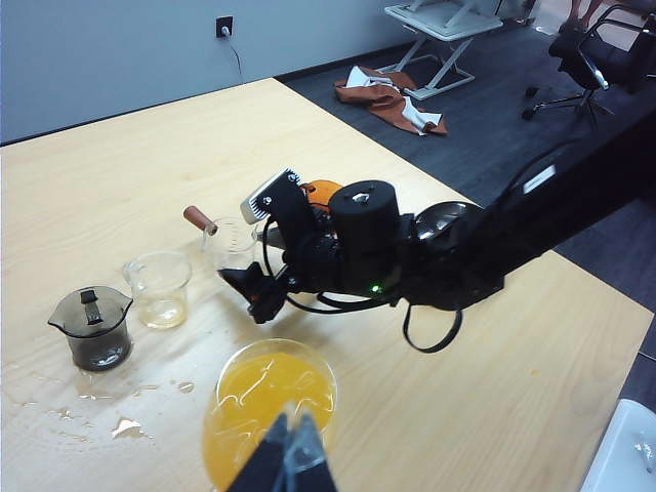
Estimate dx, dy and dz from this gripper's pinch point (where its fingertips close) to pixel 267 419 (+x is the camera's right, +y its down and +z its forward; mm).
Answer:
(-29, 56, 159)

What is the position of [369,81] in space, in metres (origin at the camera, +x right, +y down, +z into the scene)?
(0.203, -1.027, 2.887)

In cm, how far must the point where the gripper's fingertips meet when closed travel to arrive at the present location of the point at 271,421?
17.1

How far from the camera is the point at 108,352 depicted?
43.4 cm

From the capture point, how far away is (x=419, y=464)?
438mm

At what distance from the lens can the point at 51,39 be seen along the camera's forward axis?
67.09 inches

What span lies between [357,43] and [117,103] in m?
1.69

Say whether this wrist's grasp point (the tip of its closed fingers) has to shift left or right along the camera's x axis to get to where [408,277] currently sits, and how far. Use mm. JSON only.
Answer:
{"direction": "right", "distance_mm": 73}

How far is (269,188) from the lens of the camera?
0.45 meters

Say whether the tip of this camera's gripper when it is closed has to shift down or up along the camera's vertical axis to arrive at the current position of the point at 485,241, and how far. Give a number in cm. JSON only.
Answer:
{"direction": "up", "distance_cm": 4.2}

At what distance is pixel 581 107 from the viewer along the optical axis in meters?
3.17

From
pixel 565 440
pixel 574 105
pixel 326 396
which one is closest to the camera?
pixel 326 396

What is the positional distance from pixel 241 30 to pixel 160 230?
2072 millimetres

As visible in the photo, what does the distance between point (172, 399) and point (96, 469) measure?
0.266ft

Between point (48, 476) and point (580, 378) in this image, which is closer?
point (48, 476)

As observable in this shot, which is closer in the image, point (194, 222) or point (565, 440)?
point (565, 440)

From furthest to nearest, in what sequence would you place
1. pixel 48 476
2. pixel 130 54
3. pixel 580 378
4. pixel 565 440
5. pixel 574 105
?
pixel 574 105 → pixel 130 54 → pixel 580 378 → pixel 565 440 → pixel 48 476

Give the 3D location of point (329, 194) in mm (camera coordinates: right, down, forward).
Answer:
(-10, -72, 634)

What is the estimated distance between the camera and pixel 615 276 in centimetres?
203.6

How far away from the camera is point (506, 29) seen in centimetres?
439.5

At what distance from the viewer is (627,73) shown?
252.2 centimetres

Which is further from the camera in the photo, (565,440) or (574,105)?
(574,105)

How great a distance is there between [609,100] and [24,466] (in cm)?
384.6

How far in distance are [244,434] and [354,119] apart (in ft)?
8.41

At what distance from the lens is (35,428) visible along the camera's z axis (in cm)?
39.8

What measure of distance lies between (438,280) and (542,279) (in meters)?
0.35

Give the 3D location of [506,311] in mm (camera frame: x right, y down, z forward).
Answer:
(222, 83, 608)
